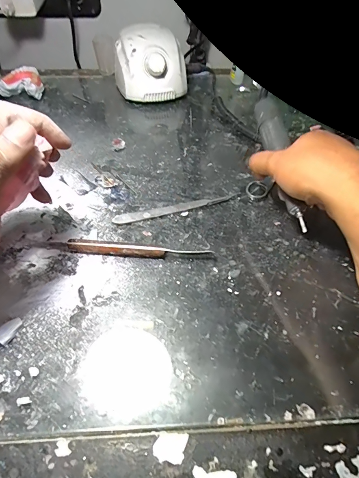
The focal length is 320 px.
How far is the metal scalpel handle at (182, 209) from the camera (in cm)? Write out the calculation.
Edge pixels: (111, 220), (236, 196)
Actual size across the line of sight ≈ 13.4 cm
Apparent size = √((236 − 111)² + (220 − 196)²) = 127 px
Distance from the camera = focal length × actual size ÷ apparent size = 320 × 13.4 ÷ 127 = 33.8 cm
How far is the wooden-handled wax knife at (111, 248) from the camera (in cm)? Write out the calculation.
Edge pixels: (45, 241), (212, 255)
Actual size across the line of sight ≈ 15.3 cm
Apparent size = √((212 − 45)² + (255 − 241)²) = 168 px
Distance from the camera = focal length × actual size ÷ apparent size = 320 × 15.3 ÷ 168 = 29.1 cm
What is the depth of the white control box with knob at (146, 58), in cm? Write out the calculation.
Edge pixels: (151, 23), (151, 103)
Actual size across the line of sight ≈ 12.8 cm
Apparent size = 103 − 23 = 80 px
Distance from the camera = focal length × actual size ÷ apparent size = 320 × 12.8 ÷ 80 = 51.2 cm
